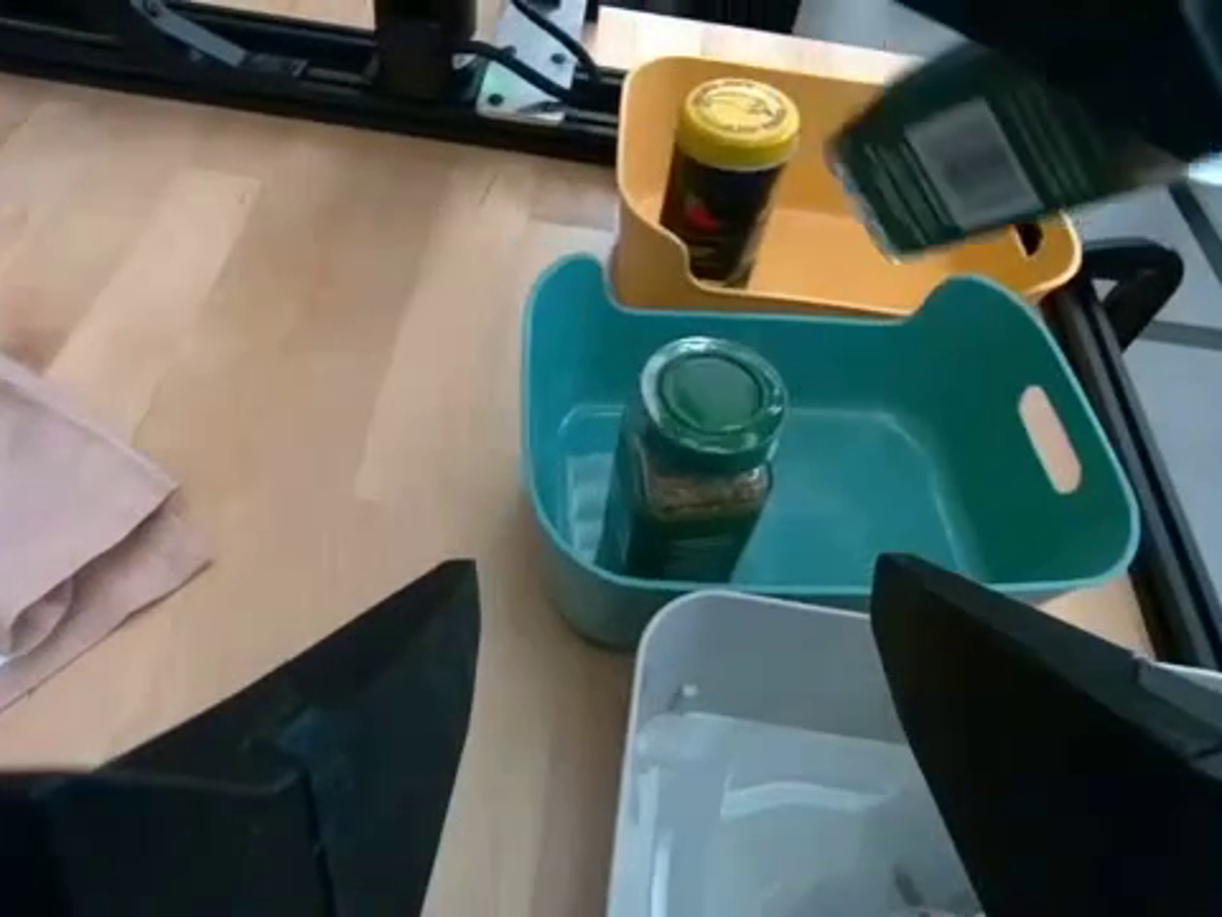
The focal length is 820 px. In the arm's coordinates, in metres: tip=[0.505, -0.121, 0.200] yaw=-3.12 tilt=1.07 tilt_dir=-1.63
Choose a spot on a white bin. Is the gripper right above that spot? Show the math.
White bin: at (777, 824)
Going straight down, the gripper lands at: (548, 910)
Gap right in the picture: about 0.077 m
Gap up in the picture: about 0.027 m
Picture right, in the arm's axes = (cos(yaw), sin(yaw)) = (cos(-3.12), sin(-3.12)) = (-1.000, -0.022)
Picture up, in the arm's axes = (-sin(yaw), cos(yaw)) = (0.022, -1.000)
Move = gap right * picture right + gap up * picture up = 0.077 * (-1.000, -0.022) + 0.027 * (0.022, -1.000) = (-0.076, -0.029) m
New position = tip + move = (0.505, -0.121) + (-0.076, -0.029) = (0.429, -0.150) m
Distance to move = sqrt((-0.076)^2 + (-0.029)^2) = 0.081 m
Lined up (within 0.02 m)? 0.081 >= 0.02, so no
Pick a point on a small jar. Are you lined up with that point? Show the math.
Small jar: at (737, 118)
Going straight down, the gripper lands at: (548, 910)
Gap right in the picture: about 0.057 m
Gap up in the picture: about 0.267 m
Picture right, in the arm's axes = (cos(yaw), sin(yaw)) = (cos(-3.12), sin(-3.12)) = (-1.000, -0.022)
Picture up, in the arm's axes = (-sin(yaw), cos(yaw)) = (0.022, -1.000)
Move = gap right * picture right + gap up * picture up = 0.057 * (-1.000, -0.022) + 0.267 * (0.022, -1.000) = (-0.051, -0.268) m
New position = tip + move = (0.505, -0.121) + (-0.051, -0.268) = (0.454, -0.389) m
Distance to move = sqrt((-0.051)^2 + (-0.268)^2) = 0.273 m
Lined up (within 0.02 m)? 0.273 >= 0.02, so no
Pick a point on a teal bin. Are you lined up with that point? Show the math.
Teal bin: at (912, 472)
Going straight down, the gripper lands at: (548, 910)
Gap right in the picture: about 0.159 m
Gap up in the picture: about 0.181 m
Picture right, in the arm's axes = (cos(yaw), sin(yaw)) = (cos(-3.12), sin(-3.12)) = (-1.000, -0.022)
Picture up, in the arm's axes = (-sin(yaw), cos(yaw)) = (0.022, -1.000)
Move = gap right * picture right + gap up * picture up = 0.159 * (-1.000, -0.022) + 0.181 * (0.022, -1.000) = (-0.155, -0.184) m
New position = tip + move = (0.505, -0.121) + (-0.155, -0.184) = (0.350, -0.305) m
Distance to move = sqrt((-0.155)^2 + (-0.184)^2) = 0.241 m
Lined up (within 0.02 m)? 0.241 >= 0.02, so no
